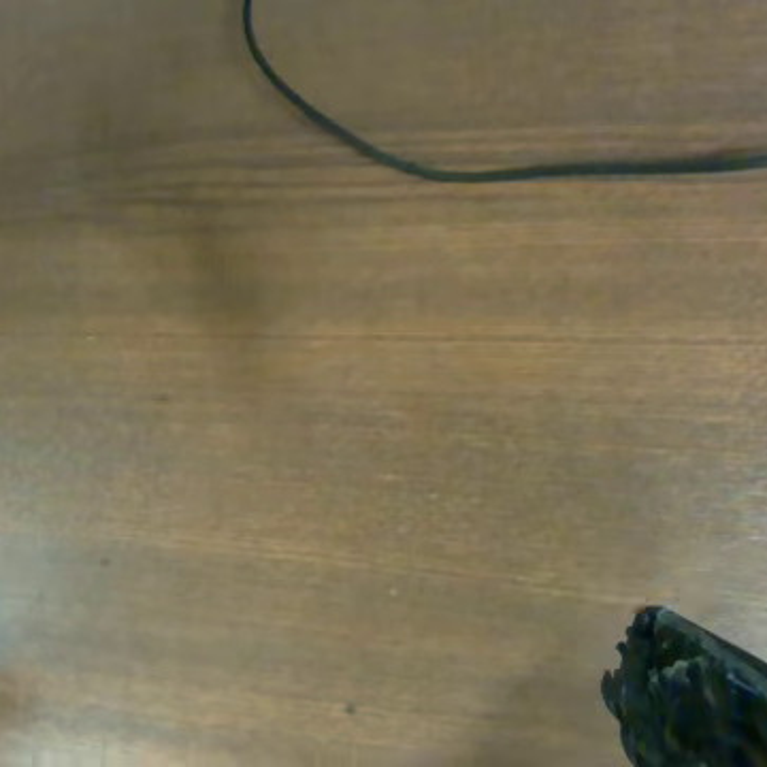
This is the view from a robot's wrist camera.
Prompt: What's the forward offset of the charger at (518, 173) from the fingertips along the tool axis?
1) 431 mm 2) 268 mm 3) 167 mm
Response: 2

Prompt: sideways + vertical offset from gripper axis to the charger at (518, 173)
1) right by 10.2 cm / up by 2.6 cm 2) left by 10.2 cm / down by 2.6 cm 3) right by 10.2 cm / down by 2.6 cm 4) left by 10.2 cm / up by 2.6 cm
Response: 1

